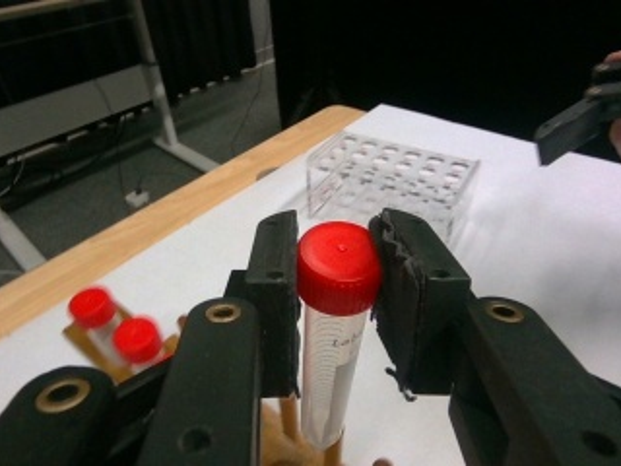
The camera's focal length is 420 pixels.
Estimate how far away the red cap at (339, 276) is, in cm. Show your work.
Real size ~ 2.0 cm
Edges: (339, 222), (339, 315)
Size in pixels = 315 - 222 = 93 px
Depth = focal length * real size / size in pixels = 420 * 2.0 / 93 = 9.0 cm
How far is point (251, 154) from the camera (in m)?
0.64
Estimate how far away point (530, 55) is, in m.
0.96
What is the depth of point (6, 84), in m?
1.63
